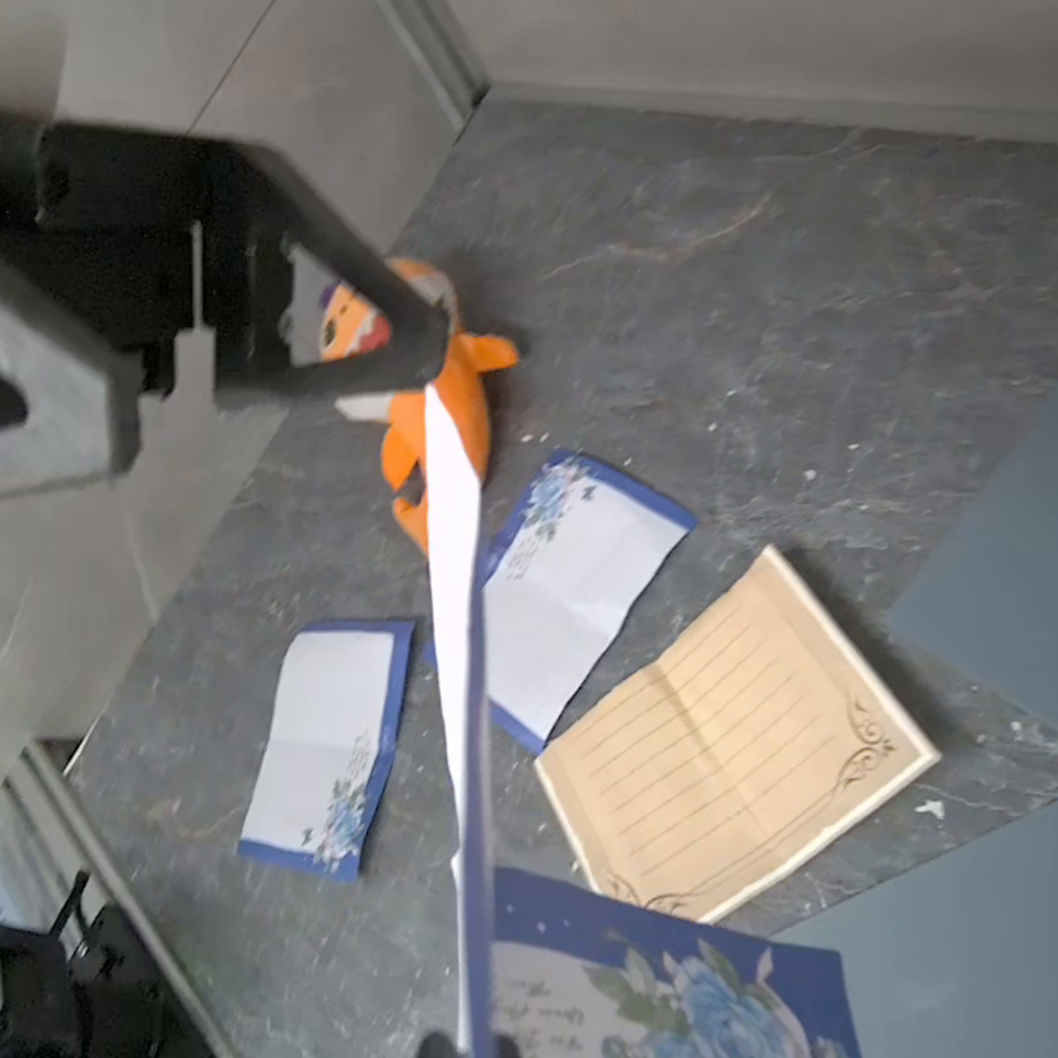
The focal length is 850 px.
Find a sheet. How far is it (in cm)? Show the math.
Position in the image: (751, 744)
Endpoints: (645, 668), (801, 863)
Size in pixels = √((801 - 645)² + (863 - 668)²) = 250 px
Actual size ≈ 12.9 cm
Distance = focal length × actual size / size in pixels = 850 × 12.9 / 250 = 43.9 cm
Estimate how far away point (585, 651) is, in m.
0.531
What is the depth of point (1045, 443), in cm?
43.4
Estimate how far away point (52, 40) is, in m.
0.182
